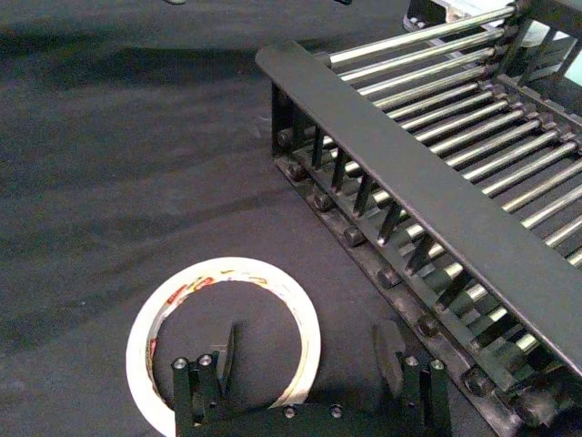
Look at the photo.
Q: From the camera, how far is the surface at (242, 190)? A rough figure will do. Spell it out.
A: Ten inches
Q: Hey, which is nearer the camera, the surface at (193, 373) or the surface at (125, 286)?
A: The surface at (193, 373)
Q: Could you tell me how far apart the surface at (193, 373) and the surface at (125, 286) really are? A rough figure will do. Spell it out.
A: Three inches
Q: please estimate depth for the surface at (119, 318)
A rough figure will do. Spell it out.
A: Seven inches
